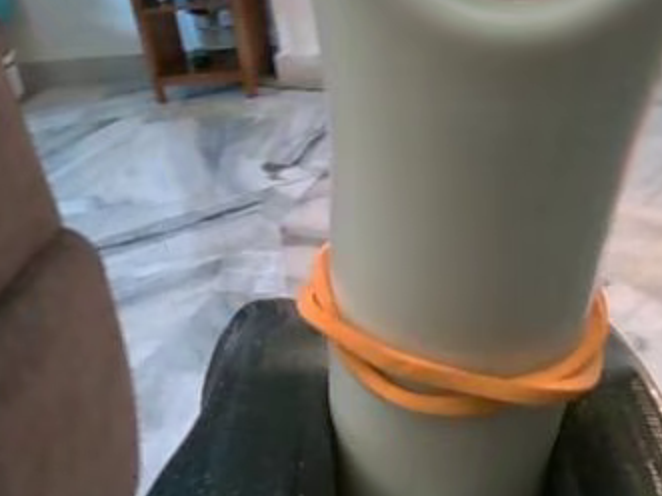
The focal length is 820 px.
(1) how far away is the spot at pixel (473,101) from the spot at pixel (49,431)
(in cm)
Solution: Just about 81.9 centimetres.
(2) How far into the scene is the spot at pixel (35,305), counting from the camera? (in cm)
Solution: Roughly 81.2 centimetres.
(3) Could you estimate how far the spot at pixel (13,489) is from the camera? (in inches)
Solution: I'd say 30.4 inches.
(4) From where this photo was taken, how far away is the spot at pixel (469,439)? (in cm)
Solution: Roughly 6.2 centimetres.
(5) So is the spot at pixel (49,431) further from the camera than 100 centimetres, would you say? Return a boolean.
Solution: false
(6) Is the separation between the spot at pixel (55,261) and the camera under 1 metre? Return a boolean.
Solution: true
